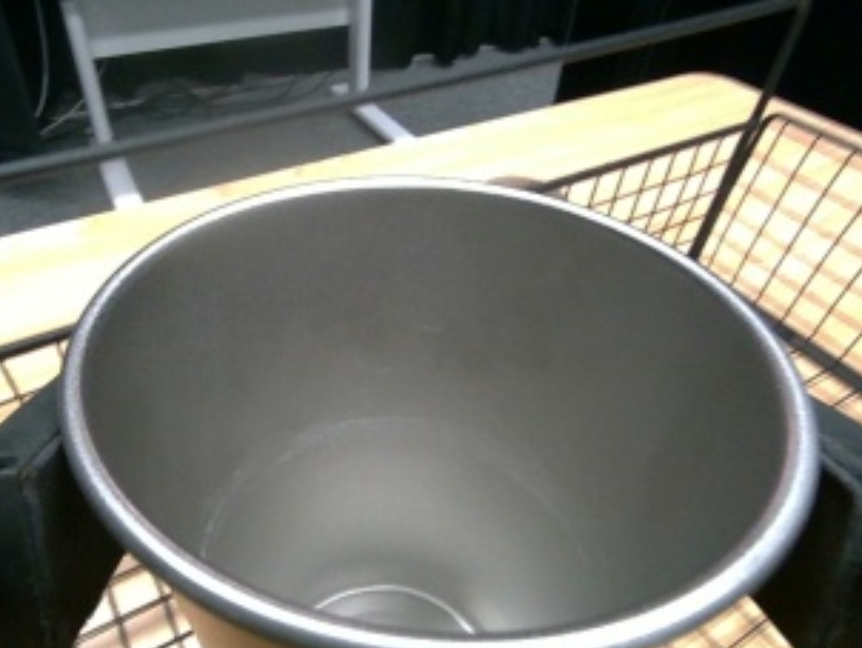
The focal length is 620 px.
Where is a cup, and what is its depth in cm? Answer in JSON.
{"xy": [438, 429], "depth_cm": 12.1}
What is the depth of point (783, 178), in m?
0.359
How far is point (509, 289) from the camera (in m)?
0.096
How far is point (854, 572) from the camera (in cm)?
6.3
